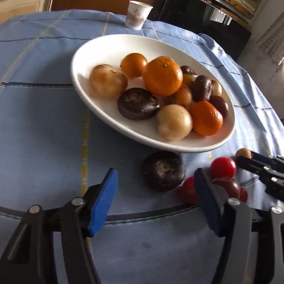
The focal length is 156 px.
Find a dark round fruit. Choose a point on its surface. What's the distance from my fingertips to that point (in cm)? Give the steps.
Where the fingertips would meet: pixel (155, 173), depth ≈ 13.1 cm
Dark round fruit: pixel (162, 170), depth ≈ 14.2 cm
Forward = object depth - fingertip depth = 14.2 - 13.1 = 1.1 cm
Right of the fingertips ≈ 0.7 cm
Down from the fingertips ≈ 0.0 cm
Total distance = √(forward² + right² + down²) = √(1.1² + 0.7² + 0.0²) = 1.3 cm
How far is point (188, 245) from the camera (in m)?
0.123
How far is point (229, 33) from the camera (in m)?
1.156
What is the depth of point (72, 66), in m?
0.146
